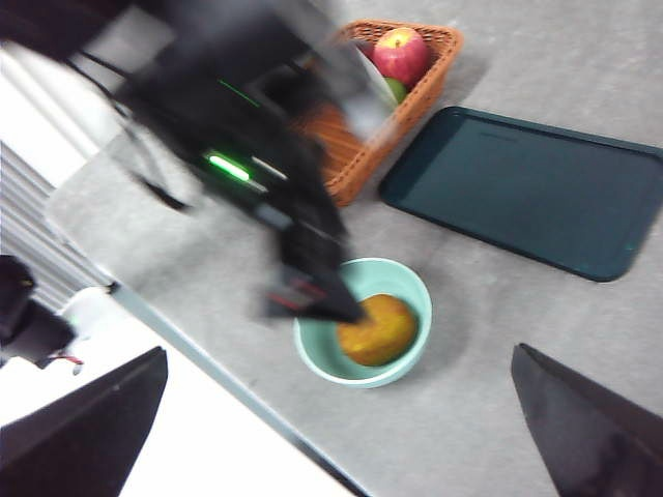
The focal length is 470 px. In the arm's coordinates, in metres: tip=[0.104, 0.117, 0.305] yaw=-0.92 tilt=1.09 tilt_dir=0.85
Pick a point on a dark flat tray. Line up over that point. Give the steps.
Dark flat tray: at (528, 185)
Where the gripper would land: below the picture
Error right in the picture ≈ 0.107 m
Error up in the picture ≈ 0.304 m
Picture right, in the arm's axes = (cos(yaw), sin(yaw)) = (cos(-0.92), sin(-0.92)) = (0.606, -0.796)
Picture up, in the arm's axes = (-sin(yaw), cos(yaw)) = (0.796, 0.606)
Move = error right * picture right + error up * picture up = 0.107 * (0.606, -0.796) + 0.304 * (0.796, 0.606) = (0.307, 0.099) m
New position = tip + move = (0.104, 0.117) + (0.307, 0.099) = (0.411, 0.216) m
Length of the move = sqrt(0.307^2 + 0.099^2) = 0.323 m
Lined up to begin with (within 0.02 m)? 0.323 >= 0.02, so no
